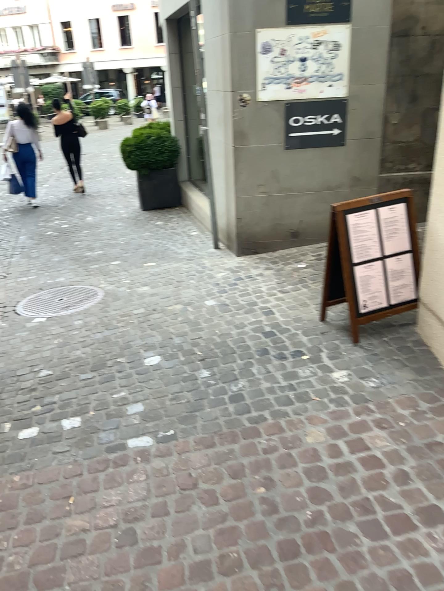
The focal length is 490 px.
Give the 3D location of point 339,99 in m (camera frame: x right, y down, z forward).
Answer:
(1.06, -1.70, 4.40)

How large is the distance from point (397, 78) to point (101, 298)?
320 centimetres

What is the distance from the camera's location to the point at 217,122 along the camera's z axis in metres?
4.72

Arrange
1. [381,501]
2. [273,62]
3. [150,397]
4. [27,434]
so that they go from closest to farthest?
[381,501]
[27,434]
[150,397]
[273,62]

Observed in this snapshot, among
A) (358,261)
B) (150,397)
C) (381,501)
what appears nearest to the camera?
(381,501)

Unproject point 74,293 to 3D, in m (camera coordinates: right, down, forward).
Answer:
(-1.31, 0.04, 4.39)

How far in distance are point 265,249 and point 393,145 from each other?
1518 millimetres

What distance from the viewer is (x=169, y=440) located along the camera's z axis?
2344 mm

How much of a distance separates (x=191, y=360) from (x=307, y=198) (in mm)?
2403

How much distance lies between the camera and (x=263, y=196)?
474 centimetres

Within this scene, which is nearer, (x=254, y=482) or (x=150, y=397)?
(x=254, y=482)

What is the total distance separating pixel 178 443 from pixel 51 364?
1232 mm

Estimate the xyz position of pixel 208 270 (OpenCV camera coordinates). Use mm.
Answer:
(-120, -177, 4602)

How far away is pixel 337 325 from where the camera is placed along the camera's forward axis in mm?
3244

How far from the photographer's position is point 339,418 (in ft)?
7.80

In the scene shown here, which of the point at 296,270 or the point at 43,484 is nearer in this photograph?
the point at 43,484

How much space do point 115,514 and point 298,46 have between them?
12.8 feet

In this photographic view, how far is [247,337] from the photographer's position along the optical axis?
3.23 m

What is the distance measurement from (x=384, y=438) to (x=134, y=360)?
1.58 meters

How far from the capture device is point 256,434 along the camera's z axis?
2.33m

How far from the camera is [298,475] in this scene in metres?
2.04

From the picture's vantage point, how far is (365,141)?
4.56 m

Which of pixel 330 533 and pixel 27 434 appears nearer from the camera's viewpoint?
pixel 330 533
